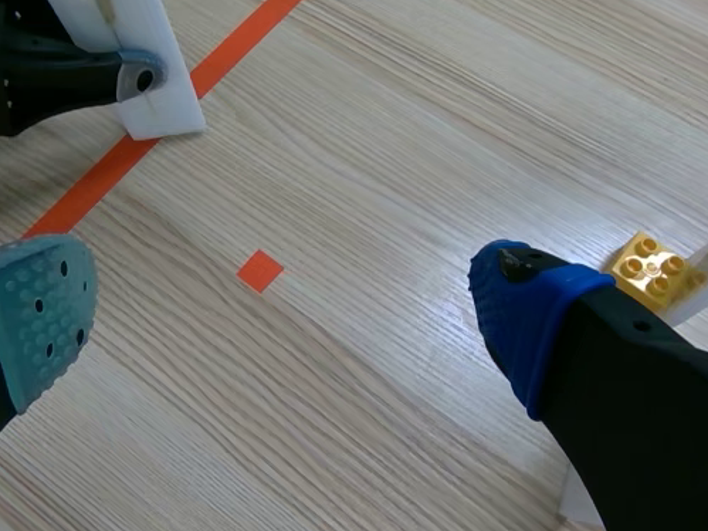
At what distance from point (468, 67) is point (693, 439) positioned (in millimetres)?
343

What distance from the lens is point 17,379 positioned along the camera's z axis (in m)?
0.10

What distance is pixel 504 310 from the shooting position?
109 mm

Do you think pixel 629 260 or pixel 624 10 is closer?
pixel 629 260

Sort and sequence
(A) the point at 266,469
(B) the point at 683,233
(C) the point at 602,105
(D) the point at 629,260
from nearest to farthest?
(A) the point at 266,469, (D) the point at 629,260, (B) the point at 683,233, (C) the point at 602,105

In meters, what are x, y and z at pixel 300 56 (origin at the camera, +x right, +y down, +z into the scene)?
(-0.037, -0.142, 0.371)

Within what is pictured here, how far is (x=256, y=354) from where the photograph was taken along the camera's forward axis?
0.30 metres

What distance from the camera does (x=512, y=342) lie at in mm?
107

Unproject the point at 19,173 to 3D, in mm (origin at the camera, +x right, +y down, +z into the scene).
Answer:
(-206, -56, 330)

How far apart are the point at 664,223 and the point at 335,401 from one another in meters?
0.22

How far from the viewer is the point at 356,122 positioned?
1.162 ft

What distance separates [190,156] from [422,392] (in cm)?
19.7

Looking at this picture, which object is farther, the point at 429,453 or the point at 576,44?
the point at 576,44

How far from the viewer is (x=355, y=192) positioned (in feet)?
1.10

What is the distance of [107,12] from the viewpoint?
25.5cm

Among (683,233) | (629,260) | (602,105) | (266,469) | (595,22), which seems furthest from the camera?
(595,22)

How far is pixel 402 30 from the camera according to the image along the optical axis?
383 millimetres

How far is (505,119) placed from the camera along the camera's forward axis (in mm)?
360

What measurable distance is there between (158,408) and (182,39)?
24.6 centimetres

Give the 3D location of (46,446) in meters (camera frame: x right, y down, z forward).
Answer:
(-0.157, 0.093, 0.279)

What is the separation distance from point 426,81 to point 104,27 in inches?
7.91

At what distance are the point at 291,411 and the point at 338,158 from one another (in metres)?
0.15

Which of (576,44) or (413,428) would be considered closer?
(413,428)
